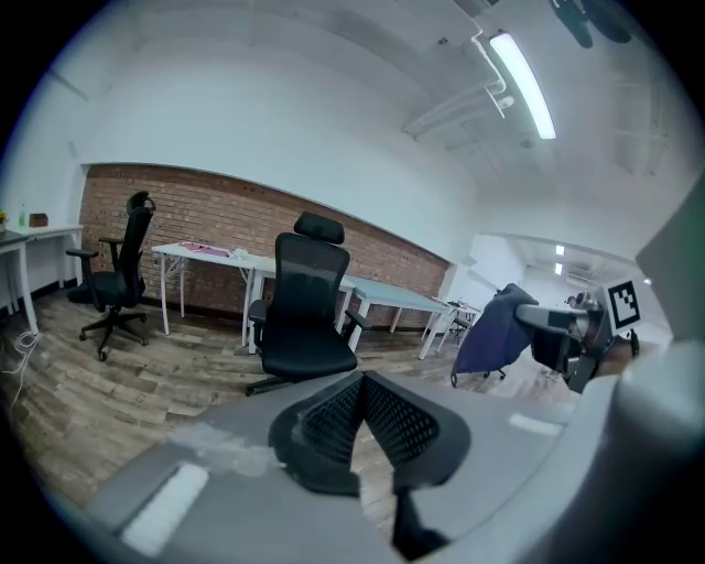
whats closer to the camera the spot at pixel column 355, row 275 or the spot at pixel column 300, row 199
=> the spot at pixel column 300, row 199
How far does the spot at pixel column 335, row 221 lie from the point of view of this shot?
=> around 3.7 ft
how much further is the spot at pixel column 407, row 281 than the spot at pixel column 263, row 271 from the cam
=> around 4.6 ft
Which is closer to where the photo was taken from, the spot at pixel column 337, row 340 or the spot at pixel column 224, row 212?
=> the spot at pixel column 337, row 340
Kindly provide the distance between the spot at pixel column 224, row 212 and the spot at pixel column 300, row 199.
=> around 2.5 ft
